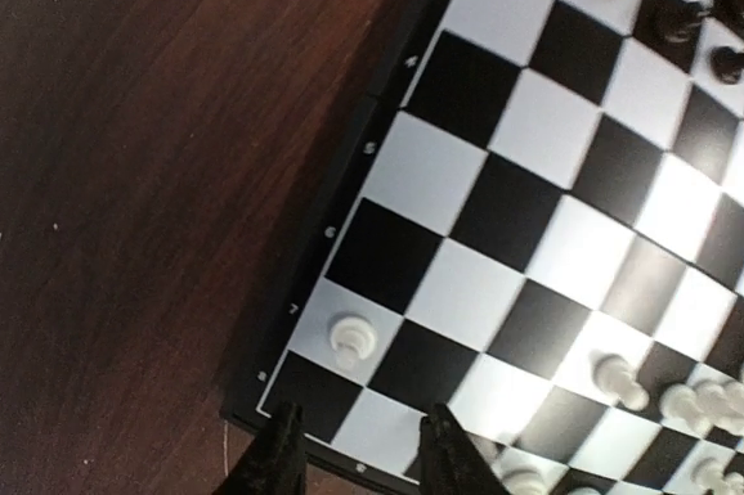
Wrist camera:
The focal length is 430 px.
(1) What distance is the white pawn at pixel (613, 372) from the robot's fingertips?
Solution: Roughly 11 cm
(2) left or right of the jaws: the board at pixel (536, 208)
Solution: Right
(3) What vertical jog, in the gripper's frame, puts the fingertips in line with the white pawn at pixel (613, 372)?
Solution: 3 cm down
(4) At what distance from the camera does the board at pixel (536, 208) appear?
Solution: Roughly 14 cm
